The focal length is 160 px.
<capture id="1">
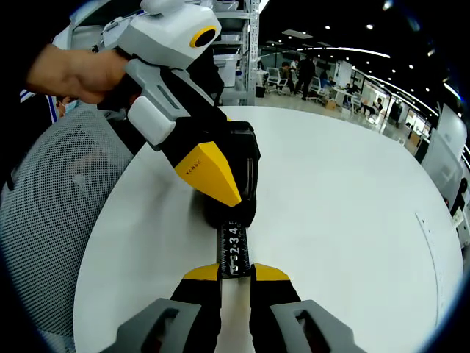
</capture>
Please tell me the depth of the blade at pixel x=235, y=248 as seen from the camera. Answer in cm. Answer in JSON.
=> {"answer_cm": 12.1}
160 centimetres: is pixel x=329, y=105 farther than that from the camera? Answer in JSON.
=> {"answer": true}
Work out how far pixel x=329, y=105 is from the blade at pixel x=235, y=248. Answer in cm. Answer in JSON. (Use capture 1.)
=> {"answer_cm": 441.9}
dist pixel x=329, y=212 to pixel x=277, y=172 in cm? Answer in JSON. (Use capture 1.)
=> {"answer_cm": 9.2}
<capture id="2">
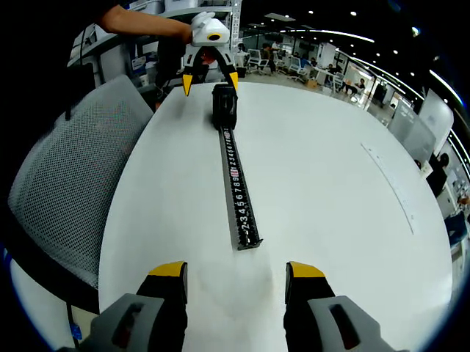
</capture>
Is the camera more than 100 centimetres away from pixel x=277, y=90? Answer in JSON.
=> {"answer": false}
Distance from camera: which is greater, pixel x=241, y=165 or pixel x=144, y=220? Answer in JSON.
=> {"answer": "pixel x=241, y=165"}
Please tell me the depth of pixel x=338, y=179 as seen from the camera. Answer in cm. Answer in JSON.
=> {"answer_cm": 23.7}
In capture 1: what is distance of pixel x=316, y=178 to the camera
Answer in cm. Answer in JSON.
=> {"answer_cm": 21.2}
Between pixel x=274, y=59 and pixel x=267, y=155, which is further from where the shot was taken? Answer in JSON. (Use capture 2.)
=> {"answer": "pixel x=274, y=59"}
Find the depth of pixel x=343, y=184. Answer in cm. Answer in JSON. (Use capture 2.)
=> {"answer_cm": 23.2}
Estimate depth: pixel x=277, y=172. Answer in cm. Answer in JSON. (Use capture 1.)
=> {"answer_cm": 21.7}
